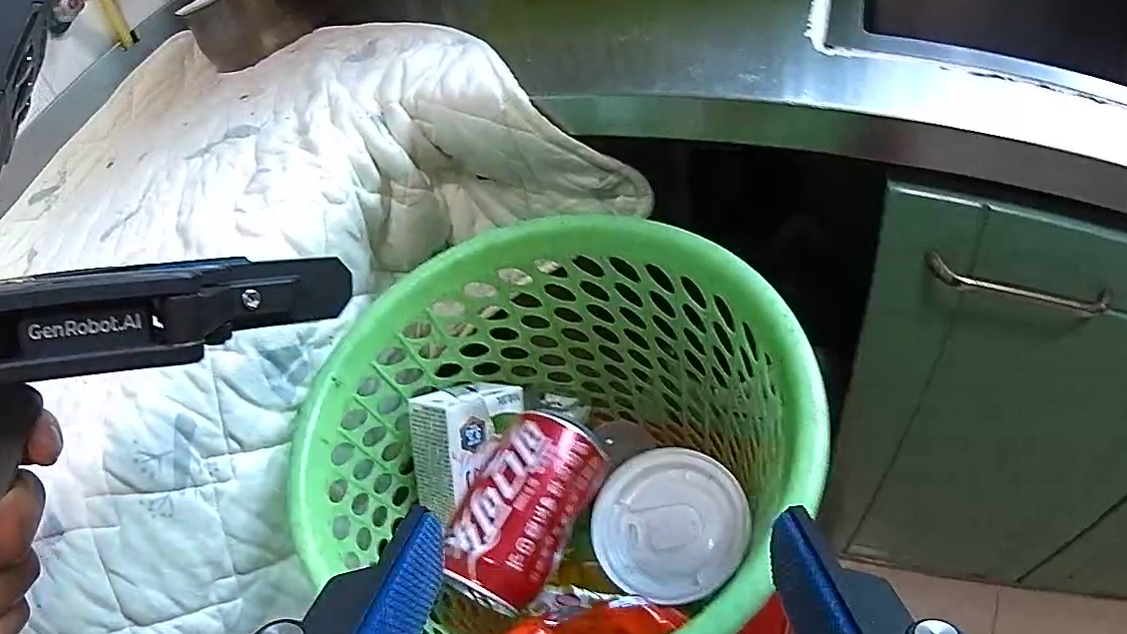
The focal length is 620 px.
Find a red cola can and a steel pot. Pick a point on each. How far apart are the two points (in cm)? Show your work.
Red cola can: at (512, 526), depth ≈ 31.2 cm
Steel pot: at (268, 8), depth ≈ 50.7 cm
Gap in the image plane ≈ 55.8 cm
Depth gap = 50.7 − 31.2 = 19.5 cm
Straight-line distance = √(gap in the image plane² + depth gap²) = √(55.8² + 19.5²) = 59.1 cm
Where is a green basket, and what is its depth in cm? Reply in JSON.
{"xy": [640, 318], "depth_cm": 39.1}
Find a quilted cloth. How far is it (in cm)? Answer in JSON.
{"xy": [373, 148], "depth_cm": 36.8}
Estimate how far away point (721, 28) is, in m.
0.357
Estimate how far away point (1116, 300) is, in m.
0.290
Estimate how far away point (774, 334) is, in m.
0.288
